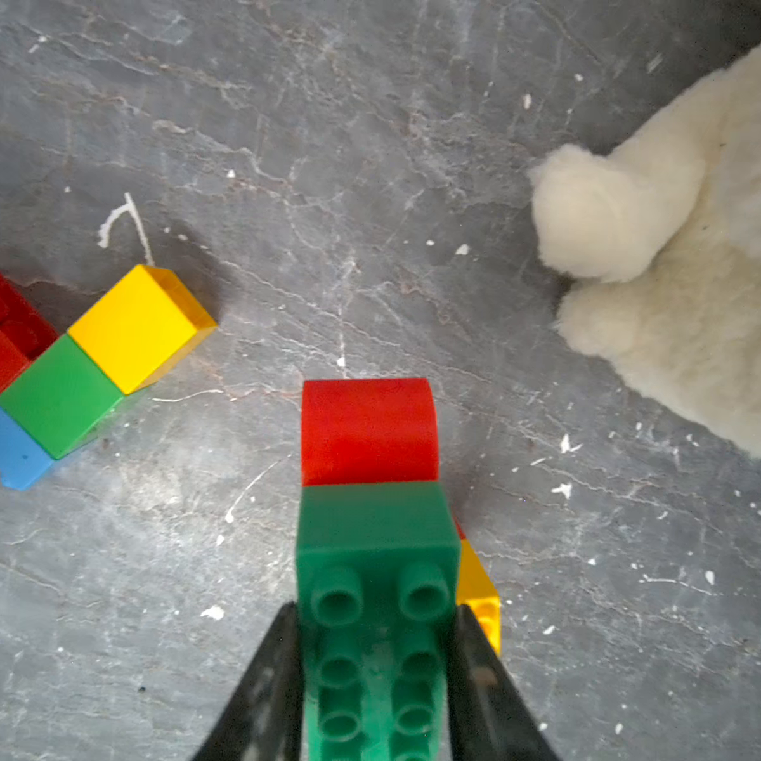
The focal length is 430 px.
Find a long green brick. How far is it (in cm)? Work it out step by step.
Position in the image: (377, 545)
Edges: (300, 621), (452, 621)
Span in the image = 452 - 300 = 152 px
Actual span ≈ 3.1 cm
Distance = focal length × actual span / span in the image = 430 × 3.1 / 152 = 8.8 cm
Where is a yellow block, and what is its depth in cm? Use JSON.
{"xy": [145, 326], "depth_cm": 16.7}
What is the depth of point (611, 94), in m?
0.201
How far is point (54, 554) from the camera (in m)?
0.211
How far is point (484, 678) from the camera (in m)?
0.074
